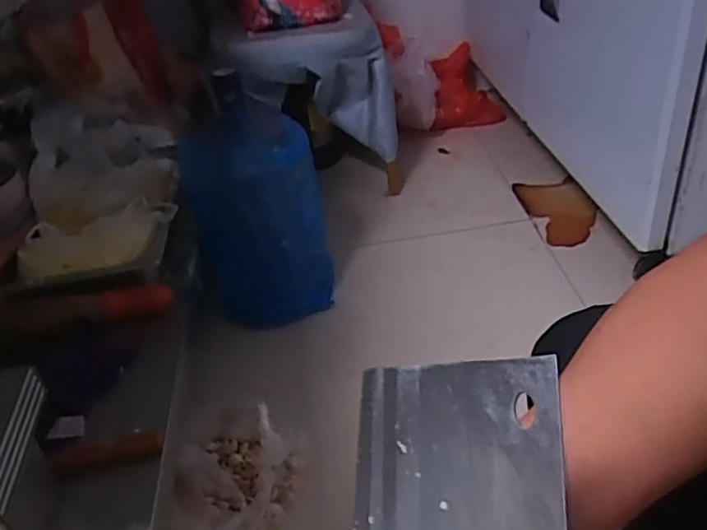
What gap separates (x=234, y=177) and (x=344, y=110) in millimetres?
555

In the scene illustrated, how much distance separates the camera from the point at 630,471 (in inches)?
11.75

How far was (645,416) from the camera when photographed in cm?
30.0

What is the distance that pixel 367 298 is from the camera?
4.273 feet

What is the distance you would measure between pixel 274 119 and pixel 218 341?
1.419 ft

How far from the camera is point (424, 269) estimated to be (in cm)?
135.7

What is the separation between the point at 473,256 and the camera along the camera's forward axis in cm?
138.1

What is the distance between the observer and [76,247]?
1.05 meters

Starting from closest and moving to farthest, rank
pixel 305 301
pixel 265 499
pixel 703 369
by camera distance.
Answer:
pixel 703 369 < pixel 265 499 < pixel 305 301

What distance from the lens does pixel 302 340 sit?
46.08 inches

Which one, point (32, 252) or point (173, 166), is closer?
point (32, 252)

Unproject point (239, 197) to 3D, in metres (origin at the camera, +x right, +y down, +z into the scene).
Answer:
(-0.209, -0.123, 1.097)

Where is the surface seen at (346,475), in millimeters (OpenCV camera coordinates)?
(-11, 342, 972)

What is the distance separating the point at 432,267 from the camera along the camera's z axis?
1.36m

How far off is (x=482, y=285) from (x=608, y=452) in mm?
1049

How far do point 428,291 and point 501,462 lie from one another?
1.12 m

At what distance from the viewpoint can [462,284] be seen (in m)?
1.33

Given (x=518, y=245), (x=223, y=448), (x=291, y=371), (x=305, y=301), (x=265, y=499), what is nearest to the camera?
(x=265, y=499)

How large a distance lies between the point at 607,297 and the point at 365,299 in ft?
1.71

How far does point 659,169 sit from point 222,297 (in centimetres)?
81.1

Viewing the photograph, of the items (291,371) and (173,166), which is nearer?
(291,371)

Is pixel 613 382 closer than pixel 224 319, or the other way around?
pixel 613 382

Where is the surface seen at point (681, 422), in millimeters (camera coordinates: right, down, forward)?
(167, 80, 304)
